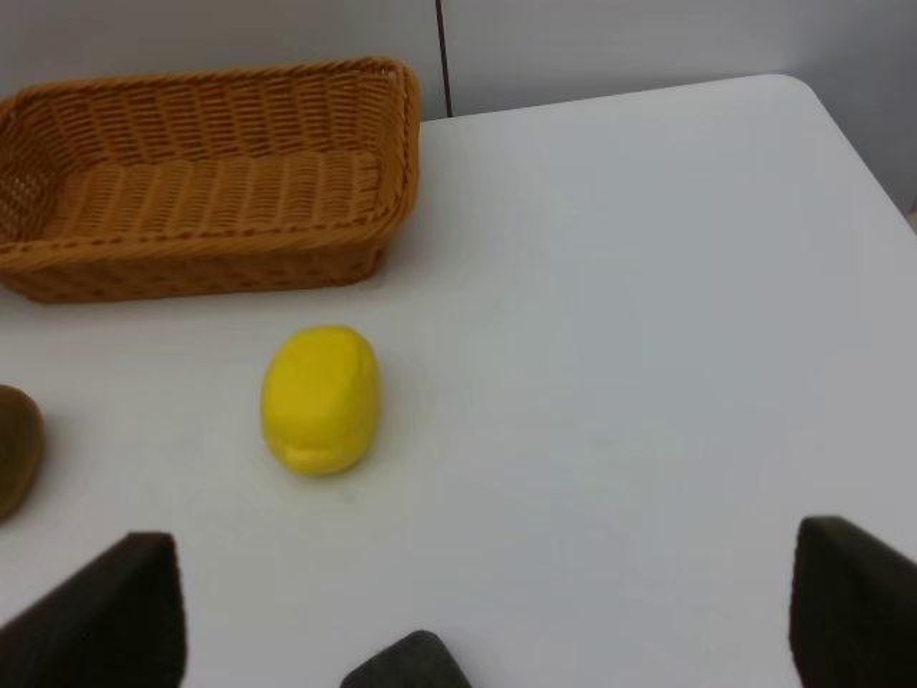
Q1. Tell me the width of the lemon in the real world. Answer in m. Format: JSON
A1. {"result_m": 0.061}

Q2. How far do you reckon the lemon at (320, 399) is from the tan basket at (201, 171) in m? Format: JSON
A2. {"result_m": 0.308}

